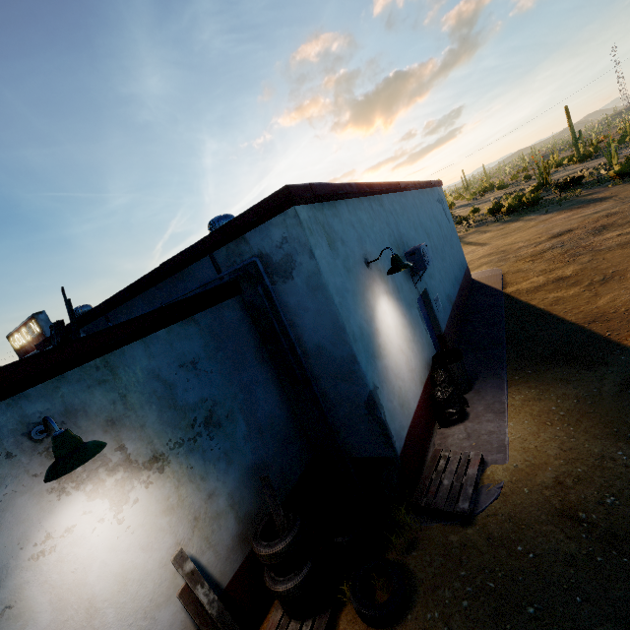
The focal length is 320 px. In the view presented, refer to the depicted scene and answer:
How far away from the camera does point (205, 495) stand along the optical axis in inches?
155

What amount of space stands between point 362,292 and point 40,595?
487cm

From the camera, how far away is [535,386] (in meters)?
6.39

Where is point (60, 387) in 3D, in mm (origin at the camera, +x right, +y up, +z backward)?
(-2471, -703, -3059)

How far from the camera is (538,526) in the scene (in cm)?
389

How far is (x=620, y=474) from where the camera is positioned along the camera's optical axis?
405 centimetres

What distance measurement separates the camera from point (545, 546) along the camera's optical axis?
3.64 meters

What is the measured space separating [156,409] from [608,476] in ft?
19.0

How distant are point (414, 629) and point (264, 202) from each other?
5304 millimetres

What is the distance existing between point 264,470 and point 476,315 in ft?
30.7

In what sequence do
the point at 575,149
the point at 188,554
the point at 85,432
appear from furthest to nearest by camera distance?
the point at 575,149 > the point at 188,554 > the point at 85,432

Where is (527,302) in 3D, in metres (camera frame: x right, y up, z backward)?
(7.05, 0.41, -10.47)

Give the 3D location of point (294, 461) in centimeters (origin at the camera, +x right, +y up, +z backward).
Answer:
(-34, -246, -530)

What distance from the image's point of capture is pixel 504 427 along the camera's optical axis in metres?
5.62

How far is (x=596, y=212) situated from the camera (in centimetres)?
1886

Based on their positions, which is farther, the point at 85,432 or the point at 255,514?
the point at 255,514

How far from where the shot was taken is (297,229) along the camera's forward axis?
14.1 ft

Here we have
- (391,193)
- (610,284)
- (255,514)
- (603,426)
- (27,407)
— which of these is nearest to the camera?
(27,407)

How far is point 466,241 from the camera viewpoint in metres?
28.7

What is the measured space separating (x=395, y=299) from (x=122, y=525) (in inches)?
212

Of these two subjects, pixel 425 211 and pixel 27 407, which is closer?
pixel 27 407

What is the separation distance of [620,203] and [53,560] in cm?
2747

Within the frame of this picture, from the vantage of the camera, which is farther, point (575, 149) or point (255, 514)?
point (575, 149)
